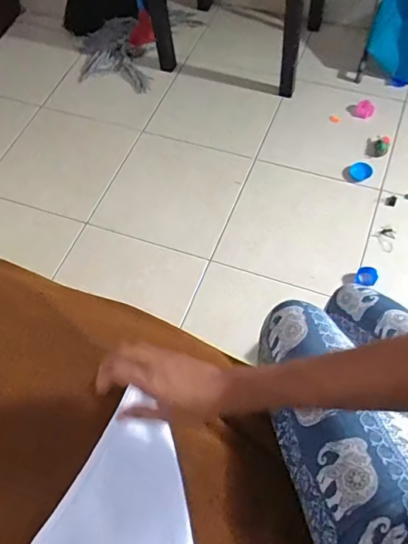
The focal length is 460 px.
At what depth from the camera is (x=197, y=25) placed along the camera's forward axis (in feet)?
6.413

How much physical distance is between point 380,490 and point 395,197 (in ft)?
3.691

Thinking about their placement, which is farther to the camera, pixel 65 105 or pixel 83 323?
pixel 65 105

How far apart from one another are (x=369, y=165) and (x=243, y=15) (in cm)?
93.1

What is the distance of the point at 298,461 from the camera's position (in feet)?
1.679

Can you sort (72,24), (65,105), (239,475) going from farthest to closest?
(72,24) → (65,105) → (239,475)

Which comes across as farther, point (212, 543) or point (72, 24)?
point (72, 24)

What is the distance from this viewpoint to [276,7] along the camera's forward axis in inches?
73.33

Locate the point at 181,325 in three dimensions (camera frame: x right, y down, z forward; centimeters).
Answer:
(-5.9, 14.6, 125.6)

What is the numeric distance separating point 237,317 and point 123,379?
802 mm

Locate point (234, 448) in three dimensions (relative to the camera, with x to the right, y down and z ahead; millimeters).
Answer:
(36, 210, 543)

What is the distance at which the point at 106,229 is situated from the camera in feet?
4.589

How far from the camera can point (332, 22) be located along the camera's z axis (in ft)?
5.861

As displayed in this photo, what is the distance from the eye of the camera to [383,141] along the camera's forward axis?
1532 mm

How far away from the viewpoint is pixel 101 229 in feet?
4.571

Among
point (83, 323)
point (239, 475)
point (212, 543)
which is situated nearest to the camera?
point (212, 543)

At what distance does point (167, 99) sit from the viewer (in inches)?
69.14

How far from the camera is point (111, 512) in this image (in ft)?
1.565

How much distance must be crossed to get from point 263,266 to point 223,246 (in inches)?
4.86

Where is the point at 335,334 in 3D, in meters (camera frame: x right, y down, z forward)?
(0.167, 0.080, 0.580)

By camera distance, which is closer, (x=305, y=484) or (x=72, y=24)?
(x=305, y=484)

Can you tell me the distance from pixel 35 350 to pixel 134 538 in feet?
0.819

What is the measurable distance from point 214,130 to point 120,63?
16.69 inches
